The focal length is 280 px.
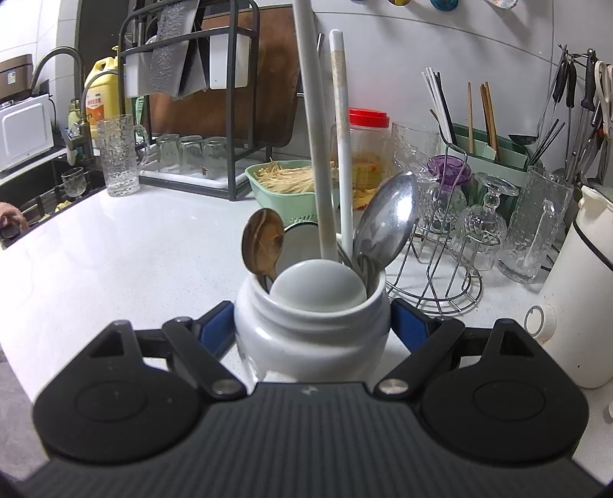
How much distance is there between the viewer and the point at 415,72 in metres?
0.423

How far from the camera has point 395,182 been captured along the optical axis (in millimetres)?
133

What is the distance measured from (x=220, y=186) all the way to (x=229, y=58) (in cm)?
22.3

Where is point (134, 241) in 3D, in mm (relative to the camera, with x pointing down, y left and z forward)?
(9, 253, 354)

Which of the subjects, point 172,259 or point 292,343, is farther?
point 172,259

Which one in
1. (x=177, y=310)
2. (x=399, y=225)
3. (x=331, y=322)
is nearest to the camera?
(x=331, y=322)

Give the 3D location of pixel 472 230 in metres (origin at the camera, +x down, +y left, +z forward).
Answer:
(-0.006, -0.196, 0.304)

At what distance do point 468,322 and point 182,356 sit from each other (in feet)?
0.978

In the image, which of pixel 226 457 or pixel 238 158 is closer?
pixel 226 457

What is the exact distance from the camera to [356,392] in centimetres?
5.2

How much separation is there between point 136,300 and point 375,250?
0.263 metres

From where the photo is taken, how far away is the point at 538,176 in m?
0.271

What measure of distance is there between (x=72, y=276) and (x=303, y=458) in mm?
389

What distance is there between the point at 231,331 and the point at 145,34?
611 millimetres

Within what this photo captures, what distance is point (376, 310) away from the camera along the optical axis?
11.2 cm

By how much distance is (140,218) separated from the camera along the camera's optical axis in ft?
1.338

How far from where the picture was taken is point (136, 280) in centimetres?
28.6

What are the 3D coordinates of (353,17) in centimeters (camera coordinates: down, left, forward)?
(-40.1, -7.9, 40.7)

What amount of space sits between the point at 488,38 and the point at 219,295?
58.7cm

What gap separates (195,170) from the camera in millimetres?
531

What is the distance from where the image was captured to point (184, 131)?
0.549 meters

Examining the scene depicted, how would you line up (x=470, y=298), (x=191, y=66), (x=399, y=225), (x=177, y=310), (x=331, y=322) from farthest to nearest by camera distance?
(x=191, y=66) → (x=470, y=298) → (x=177, y=310) → (x=399, y=225) → (x=331, y=322)

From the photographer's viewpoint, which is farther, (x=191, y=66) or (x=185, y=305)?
(x=191, y=66)
